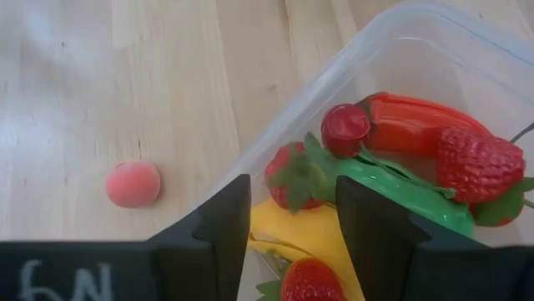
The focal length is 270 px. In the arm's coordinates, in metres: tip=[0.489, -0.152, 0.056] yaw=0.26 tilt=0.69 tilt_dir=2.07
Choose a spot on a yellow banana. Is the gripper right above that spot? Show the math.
Yellow banana: at (304, 234)
Going straight down, the gripper lands at: (294, 200)
Gap right in the picture ≈ 0.003 m
Gap up in the picture ≈ -0.014 m
Picture right, in the arm's axes = (cos(yaw), sin(yaw)) = (cos(0.26), sin(0.26)) = (0.966, 0.257)
Picture up, in the arm's axes = (-sin(yaw), cos(yaw)) = (-0.257, 0.966)
Move = gap right × picture right + gap up × picture up = 0.003 × (0.966, 0.257) + (-0.014) × (-0.257, 0.966) = (0.006, -0.013) m
Target = tip + move = (0.489, -0.152) + (0.006, -0.013) = (0.495, -0.165) m
Distance to move = √(0.006² + (-0.013)²) = 0.014 m
Lined up (within 0.02 m)? 0.014 < 0.02, so yes
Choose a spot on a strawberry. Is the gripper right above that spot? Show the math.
Strawberry: at (478, 163)
Going straight down, the gripper lands at: (294, 200)
Gap right in the picture ≈ 0.077 m
Gap up in the picture ≈ 0.013 m
Picture right, in the arm's axes = (cos(yaw), sin(yaw)) = (cos(0.26), sin(0.26)) = (0.966, 0.257)
Picture up, in the arm's axes = (-sin(yaw), cos(yaw)) = (-0.257, 0.966)
Move = gap right × picture right + gap up × picture up = 0.077 × (0.966, 0.257) + 0.013 × (-0.257, 0.966) = (0.071, 0.032) m
Target = tip + move = (0.489, -0.152) + (0.071, 0.032) = (0.560, -0.120) m
Distance to move = √(0.071² + 0.032²) = 0.078 m
Lined up (within 0.02 m)? 0.078 ≥ 0.02, so no
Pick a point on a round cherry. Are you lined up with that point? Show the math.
Round cherry: at (345, 130)
Going straight down, the gripper lands at: (294, 200)
Gap right in the picture ≈ 0.025 m
Gap up in the picture ≈ 0.034 m
Picture right, in the arm's axes = (cos(yaw), sin(yaw)) = (cos(0.26), sin(0.26)) = (0.966, 0.257)
Picture up, in the arm's axes = (-sin(yaw), cos(yaw)) = (-0.257, 0.966)
Move = gap right × picture right + gap up × picture up = 0.025 × (0.966, 0.257) + 0.034 × (-0.257, 0.966) = (0.015, 0.039) m
Target = tip + move = (0.489, -0.152) + (0.015, 0.039) = (0.504, -0.113) m
Distance to move = √(0.015² + 0.039²) = 0.042 m
Lined up (within 0.02 m)? 0.042 ≥ 0.02, so no
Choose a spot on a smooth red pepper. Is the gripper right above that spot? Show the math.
Smooth red pepper: at (417, 121)
Going straight down, the gripper lands at: (294, 200)
Gap right in the picture ≈ 0.061 m
Gap up in the picture ≈ 0.038 m
Picture right, in the arm's axes = (cos(yaw), sin(yaw)) = (cos(0.26), sin(0.26)) = (0.966, 0.257)
Picture up, in the arm's axes = (-sin(yaw), cos(yaw)) = (-0.257, 0.966)
Move = gap right × picture right + gap up × picture up = 0.061 × (0.966, 0.257) + 0.038 × (-0.257, 0.966) = (0.049, 0.052) m
Target = tip + move = (0.489, -0.152) + (0.049, 0.052) = (0.538, -0.100) m
Distance to move = √(0.049² + 0.052²) = 0.071 m
Lined up (within 0.02 m)? 0.071 ≥ 0.02, so no
